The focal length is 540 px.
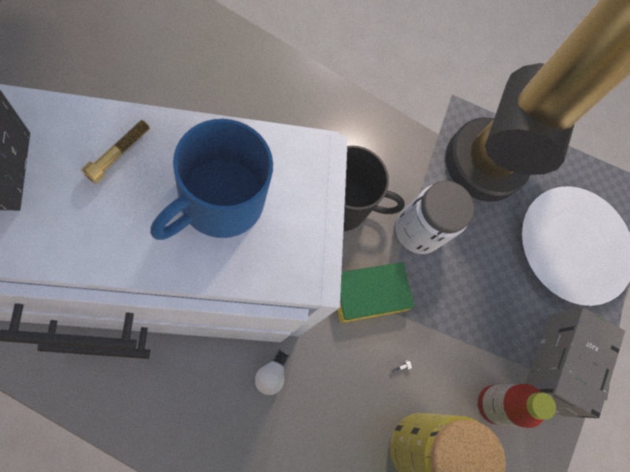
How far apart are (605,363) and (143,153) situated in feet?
2.07

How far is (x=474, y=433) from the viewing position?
1.897 ft

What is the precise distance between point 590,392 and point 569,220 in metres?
0.28

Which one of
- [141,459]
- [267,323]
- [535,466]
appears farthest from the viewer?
[535,466]

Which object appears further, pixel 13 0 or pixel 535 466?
pixel 13 0

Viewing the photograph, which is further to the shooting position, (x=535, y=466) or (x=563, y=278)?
(x=563, y=278)

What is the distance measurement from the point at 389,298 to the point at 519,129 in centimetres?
27.2

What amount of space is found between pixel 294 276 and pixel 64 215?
8.19 inches

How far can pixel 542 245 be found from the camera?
2.697 ft

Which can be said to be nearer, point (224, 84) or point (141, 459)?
point (141, 459)

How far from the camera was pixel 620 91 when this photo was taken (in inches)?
84.92

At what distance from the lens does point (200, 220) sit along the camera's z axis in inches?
17.72

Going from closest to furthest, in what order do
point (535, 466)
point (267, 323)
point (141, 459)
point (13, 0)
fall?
point (267, 323)
point (141, 459)
point (535, 466)
point (13, 0)

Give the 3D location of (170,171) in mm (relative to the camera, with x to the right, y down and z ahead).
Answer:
(-134, -59, 495)

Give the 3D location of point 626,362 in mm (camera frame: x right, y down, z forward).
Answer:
(1060, 430, 1823)

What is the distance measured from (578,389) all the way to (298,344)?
1.203ft

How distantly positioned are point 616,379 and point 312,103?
1.56 metres

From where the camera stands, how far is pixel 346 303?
2.345ft

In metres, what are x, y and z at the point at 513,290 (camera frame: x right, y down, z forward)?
(0.296, 0.081, 0.797)

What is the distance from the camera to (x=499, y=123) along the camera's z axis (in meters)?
0.69

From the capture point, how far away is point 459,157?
80.5 cm

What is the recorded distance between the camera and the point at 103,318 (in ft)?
1.89

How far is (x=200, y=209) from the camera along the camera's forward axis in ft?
1.39
